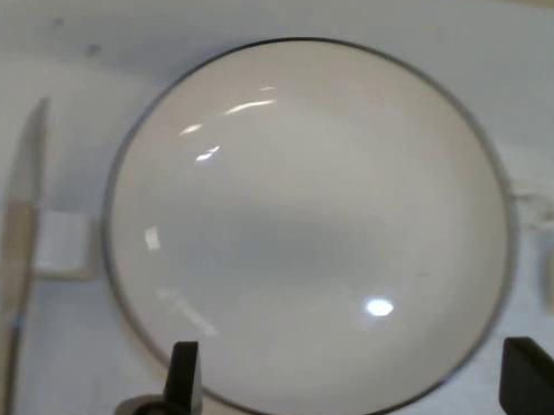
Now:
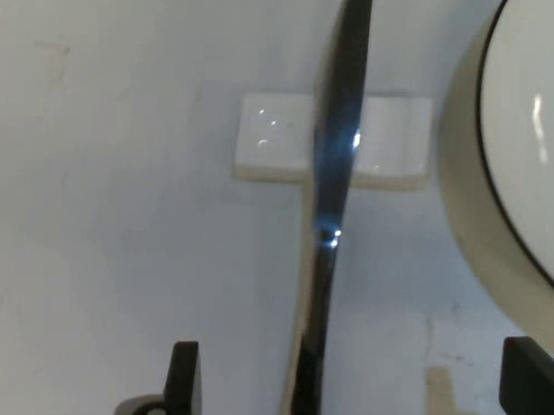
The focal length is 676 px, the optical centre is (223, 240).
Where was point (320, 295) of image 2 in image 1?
[9, 367]
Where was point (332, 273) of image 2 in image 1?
[20, 348]
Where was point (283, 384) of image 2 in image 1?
out of view
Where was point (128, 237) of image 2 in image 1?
out of view
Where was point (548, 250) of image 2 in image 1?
[161, 322]
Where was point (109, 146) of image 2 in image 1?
out of view
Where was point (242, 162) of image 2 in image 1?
out of view
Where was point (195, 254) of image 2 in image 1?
out of view
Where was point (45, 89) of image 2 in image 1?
out of view
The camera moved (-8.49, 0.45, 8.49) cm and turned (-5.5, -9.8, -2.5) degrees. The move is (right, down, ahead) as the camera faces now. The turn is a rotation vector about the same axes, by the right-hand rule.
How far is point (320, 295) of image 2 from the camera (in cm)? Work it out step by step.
In image 1: (9, 367)
Lens distortion: small
Without the rotation = (9, 367) rotated by (5.5, 9.8, 2.5) degrees = (129, 291)
Parallax in x = 129 - 320 = -191 px
Pixels from centre = 129 - 223 = -94 px
Depth = (focal length * move right - pixels from centre * move ahead) / parallax = (676 * (-8.49) - (-94) * 8.49) / (-191) = (-5739.24 - (-798.06)) / (-191) = -4941.18 / (-191) = 25.9 cm
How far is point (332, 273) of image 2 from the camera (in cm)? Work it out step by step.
In image 1: (20, 348)
Lens distortion: small
Without the rotation = (20, 348) rotated by (5.5, 9.8, 2.5) degrees = (140, 273)
Parallax in x = 140 - 332 = -192 px
Pixels from centre = 140 - 223 = -83 px
Depth = (focal length * move right - pixels from centre * move ahead) / parallax = (676 * (-8.49) - (-83) * 8.49) / (-192) = (-5739.24 - (-704.67)) / (-192) = -5034.57 / (-192) = 26.2 cm
